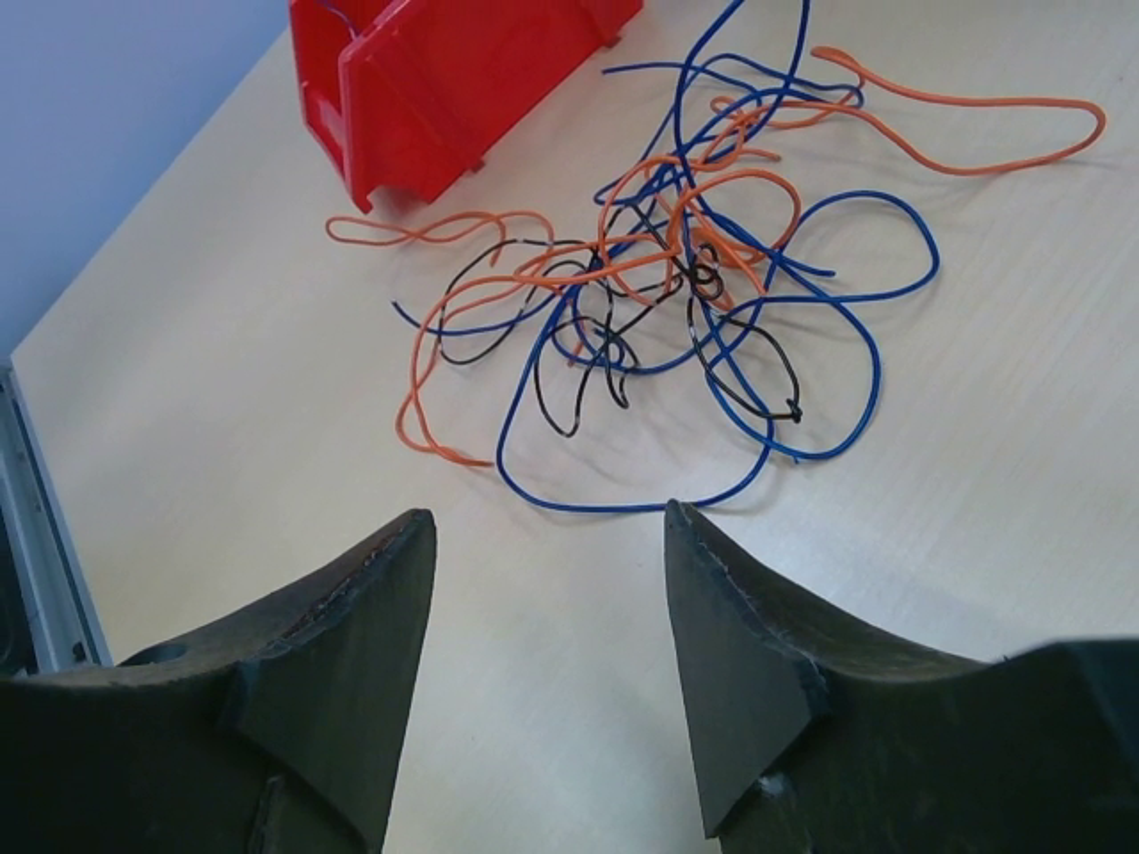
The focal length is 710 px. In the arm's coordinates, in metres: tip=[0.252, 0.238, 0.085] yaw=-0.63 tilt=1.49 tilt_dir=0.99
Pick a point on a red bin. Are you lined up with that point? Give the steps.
Red bin: at (413, 84)
Spot straight below the gripper: (668, 618)
Gap right in the picture ≈ -0.070 m
Gap up in the picture ≈ 0.231 m
Picture right, in the arm's axes = (cos(yaw), sin(yaw)) = (cos(-0.63), sin(-0.63)) = (0.808, -0.589)
Picture up, in the arm's axes = (-sin(yaw), cos(yaw)) = (0.589, 0.808)
Move = gap right × picture right + gap up × picture up = -0.070 × (0.808, -0.589) + 0.231 × (0.589, 0.808) = (0.079, 0.228) m
New position = tip + move = (0.252, 0.238) + (0.079, 0.228) = (0.331, 0.466) m
Length of the move = √(0.079² + 0.228²) = 0.241 m
Lined up (within 0.02 m)? 0.241 ≥ 0.02, so no
